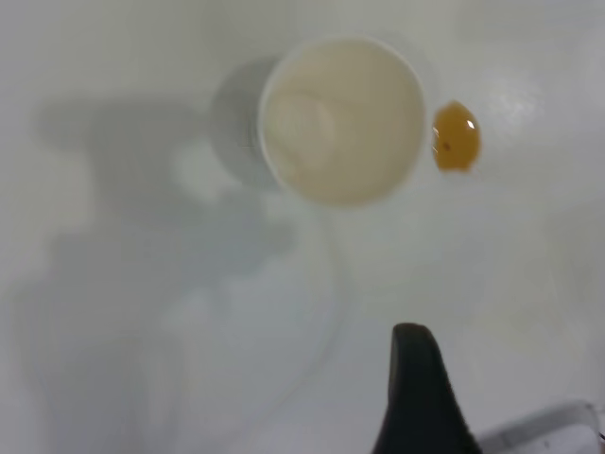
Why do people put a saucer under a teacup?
It catches drips and protects the table from heat and marks.
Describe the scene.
A pale cup sits on a light, glossy surface, with a small amber-brown spot right beside it. A dark gripper finger pokes in from the bottom edge, and part of a light-coloured object shows in the bottom right corner. Soft shadows fall across the left side.
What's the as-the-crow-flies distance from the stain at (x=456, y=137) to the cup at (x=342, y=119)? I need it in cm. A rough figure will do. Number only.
11
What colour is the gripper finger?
Black
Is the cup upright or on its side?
Upright
